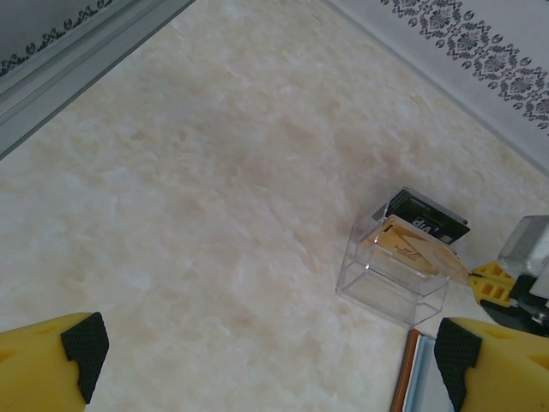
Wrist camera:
Estimate how far from the lens the spot at (93, 325) is.
3.5 inches
Tell which is farther away: the spot at (465, 346) or the worktop seen at (214, 172).
The worktop seen at (214, 172)
Which lies at the greater depth: the spot at (104, 148) or the spot at (185, 52)?
The spot at (185, 52)
Range to the spot at (210, 221)?
14.0 inches
